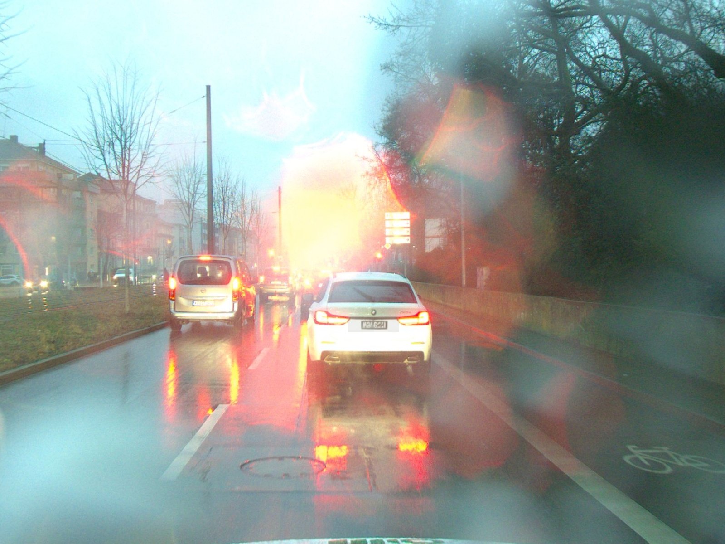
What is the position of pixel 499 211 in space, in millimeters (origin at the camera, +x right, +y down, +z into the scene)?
(4428, -1856, 23712)

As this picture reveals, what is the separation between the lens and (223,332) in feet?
56.4

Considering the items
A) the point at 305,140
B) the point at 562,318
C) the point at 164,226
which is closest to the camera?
the point at 562,318

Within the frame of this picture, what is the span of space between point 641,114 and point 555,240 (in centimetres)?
466

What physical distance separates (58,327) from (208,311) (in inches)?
143

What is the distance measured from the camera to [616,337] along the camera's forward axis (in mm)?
12411

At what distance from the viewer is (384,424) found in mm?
9815

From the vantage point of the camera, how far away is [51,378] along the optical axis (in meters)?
10.1

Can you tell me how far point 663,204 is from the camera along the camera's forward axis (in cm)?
1573

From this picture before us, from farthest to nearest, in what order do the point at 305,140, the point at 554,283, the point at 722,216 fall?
the point at 305,140 > the point at 554,283 > the point at 722,216

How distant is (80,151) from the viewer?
20545 mm

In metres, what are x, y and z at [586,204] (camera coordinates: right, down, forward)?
(5.05, -1.46, 16.63)

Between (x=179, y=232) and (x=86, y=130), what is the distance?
18.8ft

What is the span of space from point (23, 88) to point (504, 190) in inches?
707

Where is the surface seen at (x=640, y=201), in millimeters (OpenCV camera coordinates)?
(5380, -1308, 14250)

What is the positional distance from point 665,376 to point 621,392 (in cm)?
105

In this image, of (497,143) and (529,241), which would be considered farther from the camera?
(497,143)

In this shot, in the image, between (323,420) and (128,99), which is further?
(128,99)

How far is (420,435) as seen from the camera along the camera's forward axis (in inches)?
390

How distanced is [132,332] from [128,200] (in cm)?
560

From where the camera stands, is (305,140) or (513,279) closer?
(513,279)

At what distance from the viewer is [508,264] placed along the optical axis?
78.8 feet

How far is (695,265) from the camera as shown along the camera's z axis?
11929mm
